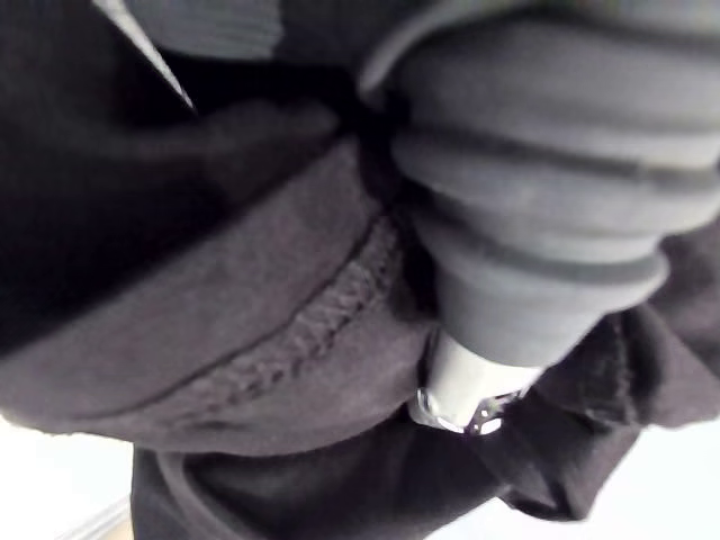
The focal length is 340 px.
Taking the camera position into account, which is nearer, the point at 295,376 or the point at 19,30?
the point at 19,30

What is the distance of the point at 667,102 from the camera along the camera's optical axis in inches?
1.57

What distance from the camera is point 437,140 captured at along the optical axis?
0.169 feet

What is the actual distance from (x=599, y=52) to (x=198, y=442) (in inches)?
3.82

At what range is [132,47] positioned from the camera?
55 millimetres

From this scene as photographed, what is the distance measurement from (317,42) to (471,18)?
0.022m

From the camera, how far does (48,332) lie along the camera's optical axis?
48mm

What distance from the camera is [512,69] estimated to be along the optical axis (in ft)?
0.137

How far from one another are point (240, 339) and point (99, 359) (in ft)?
0.068

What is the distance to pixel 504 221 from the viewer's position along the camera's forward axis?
5.2cm

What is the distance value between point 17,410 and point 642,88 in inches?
3.94

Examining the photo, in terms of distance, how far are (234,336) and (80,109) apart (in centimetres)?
4.2

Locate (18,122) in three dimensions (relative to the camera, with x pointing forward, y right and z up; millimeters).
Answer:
(48, -50, 23)

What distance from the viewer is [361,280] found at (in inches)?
2.71

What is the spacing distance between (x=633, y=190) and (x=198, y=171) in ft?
0.213

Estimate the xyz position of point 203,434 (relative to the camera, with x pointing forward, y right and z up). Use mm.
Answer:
(73, -36, -33)

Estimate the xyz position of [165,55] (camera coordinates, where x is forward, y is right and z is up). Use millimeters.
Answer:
(60, -36, 40)

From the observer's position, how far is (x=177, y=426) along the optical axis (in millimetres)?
67

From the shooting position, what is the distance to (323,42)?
0.051 m

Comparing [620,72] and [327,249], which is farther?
[327,249]

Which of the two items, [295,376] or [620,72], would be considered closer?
[620,72]
